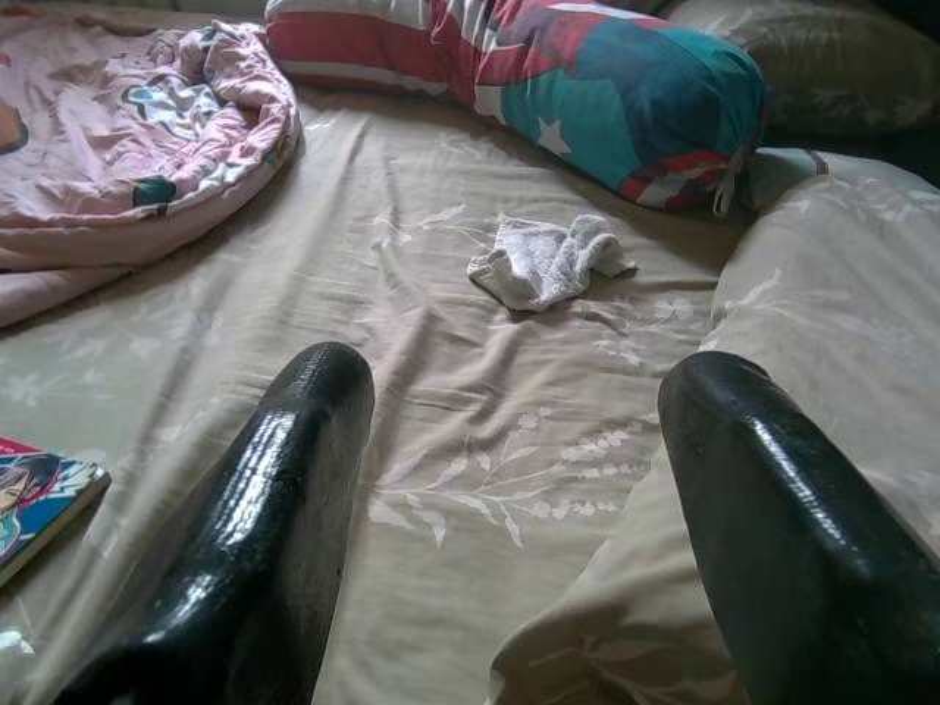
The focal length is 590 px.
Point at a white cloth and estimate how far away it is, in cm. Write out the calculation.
Location: (545, 262)
Opposite edges: (477, 286), (609, 225)
Span in the image = sqrt((609 - 477)^2 + (286 - 225)^2) = 145 px
Actual span ≈ 17.1 cm
Depth = focal length * actual span / span in the image = 590 * 17.1 / 145 = 69.6 cm
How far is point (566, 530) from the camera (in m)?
0.442
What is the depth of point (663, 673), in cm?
30.6
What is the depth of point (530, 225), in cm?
73.0
